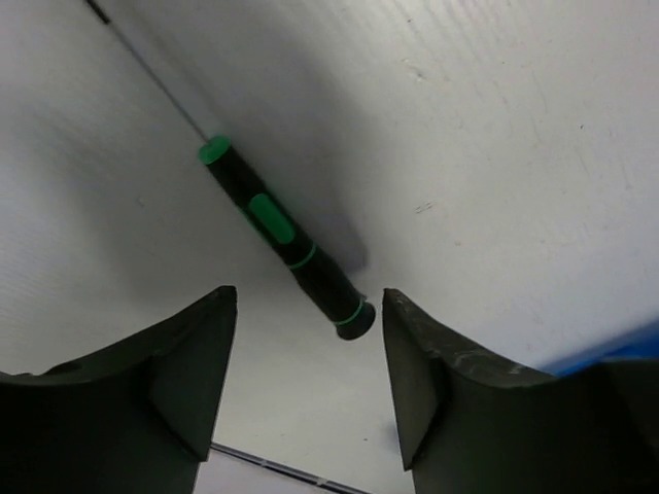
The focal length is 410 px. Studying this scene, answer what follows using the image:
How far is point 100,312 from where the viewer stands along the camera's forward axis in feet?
0.57

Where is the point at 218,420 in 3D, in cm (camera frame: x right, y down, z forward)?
(-6.3, 10.5, 24.8)

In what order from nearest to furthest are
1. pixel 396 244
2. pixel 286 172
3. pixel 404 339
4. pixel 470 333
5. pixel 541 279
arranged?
pixel 404 339, pixel 286 172, pixel 396 244, pixel 541 279, pixel 470 333

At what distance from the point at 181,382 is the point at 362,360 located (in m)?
0.14

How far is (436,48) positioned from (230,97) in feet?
0.20

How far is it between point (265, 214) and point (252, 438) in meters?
0.20

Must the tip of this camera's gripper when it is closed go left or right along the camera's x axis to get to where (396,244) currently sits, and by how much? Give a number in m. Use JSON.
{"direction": "right", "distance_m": 0.035}

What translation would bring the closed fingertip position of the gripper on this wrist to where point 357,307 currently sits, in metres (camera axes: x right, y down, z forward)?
(0.020, 0.006, 0.015)

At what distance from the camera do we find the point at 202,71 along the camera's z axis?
0.11 meters

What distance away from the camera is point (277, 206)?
0.13 metres

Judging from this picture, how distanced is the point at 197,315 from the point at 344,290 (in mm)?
64

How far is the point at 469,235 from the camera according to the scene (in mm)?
159

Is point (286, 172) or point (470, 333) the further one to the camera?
point (470, 333)

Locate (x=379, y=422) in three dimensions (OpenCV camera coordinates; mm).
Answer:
(38, 114, 267)

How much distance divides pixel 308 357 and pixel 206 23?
0.514 ft

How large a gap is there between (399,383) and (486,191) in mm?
77

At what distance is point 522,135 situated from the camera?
0.13 metres

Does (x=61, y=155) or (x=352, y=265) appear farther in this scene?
(x=352, y=265)

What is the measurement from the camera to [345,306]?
0.16 metres

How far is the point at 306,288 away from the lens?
0.502 ft

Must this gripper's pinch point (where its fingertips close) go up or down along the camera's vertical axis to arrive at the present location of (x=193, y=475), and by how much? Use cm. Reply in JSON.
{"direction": "down", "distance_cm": 4.2}

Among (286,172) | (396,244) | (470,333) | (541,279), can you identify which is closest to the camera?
(286,172)

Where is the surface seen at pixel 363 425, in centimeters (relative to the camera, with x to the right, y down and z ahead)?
(2.8, 11.7, 26.9)

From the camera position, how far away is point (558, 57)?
11.5 cm

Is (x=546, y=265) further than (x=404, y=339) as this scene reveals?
Yes

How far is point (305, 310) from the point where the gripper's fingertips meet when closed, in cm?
3.5

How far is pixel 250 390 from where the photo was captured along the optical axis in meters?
0.23
